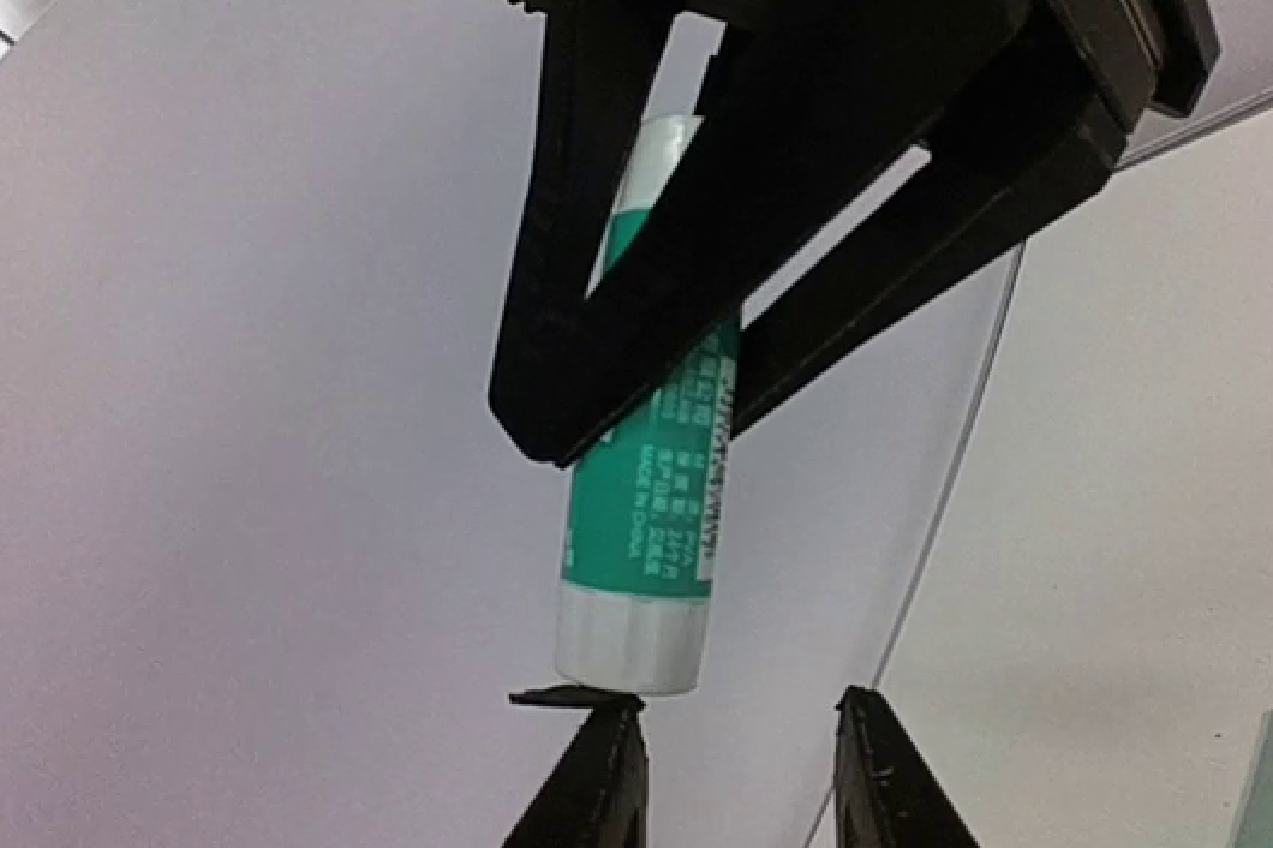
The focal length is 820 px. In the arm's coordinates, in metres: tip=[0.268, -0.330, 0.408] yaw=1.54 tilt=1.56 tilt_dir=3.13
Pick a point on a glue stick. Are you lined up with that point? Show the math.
Glue stick: pixel (637, 572)
Going straight down, the gripper lands at: (744, 728)
Gap right in the image ≈ 0.009 m, ignoring height (the point only appears left of the landing spot because of the viewpoint)
Gap up in the image ≈ 0.007 m
Image right, in the arm's axes = (cos(yaw), sin(yaw)) = (cos(1.54), sin(1.54)) = (0.031, 1.000)
Image up, in the arm's axes = (-sin(yaw), cos(yaw)) = (-1.000, 0.031)
Move = gap right * image right + gap up * image up = 0.009 * (0.031, 1.000) + 0.007 * (-1.000, 0.031) = (-0.007, 0.009) m
Goal = tip + move = (0.268, -0.330) + (-0.007, 0.009) = (0.261, -0.321) m
Length of the move = sqrt((-0.007)^2 + 0.009^2) = 0.011 m
Lined up (within 0.02 m)? 0.011 < 0.02, so yes
